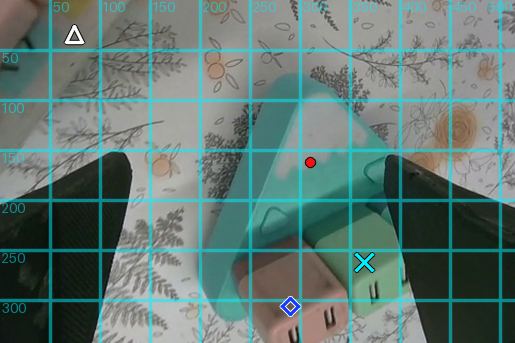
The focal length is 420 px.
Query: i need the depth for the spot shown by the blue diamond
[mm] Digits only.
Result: 178
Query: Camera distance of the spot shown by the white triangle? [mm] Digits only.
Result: 181
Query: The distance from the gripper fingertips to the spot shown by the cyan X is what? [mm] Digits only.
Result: 85
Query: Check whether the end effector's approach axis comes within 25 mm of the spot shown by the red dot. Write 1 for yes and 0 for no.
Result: 0
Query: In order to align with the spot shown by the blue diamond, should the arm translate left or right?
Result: right
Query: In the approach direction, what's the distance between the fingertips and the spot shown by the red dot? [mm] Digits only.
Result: 35
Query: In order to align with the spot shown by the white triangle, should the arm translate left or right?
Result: left
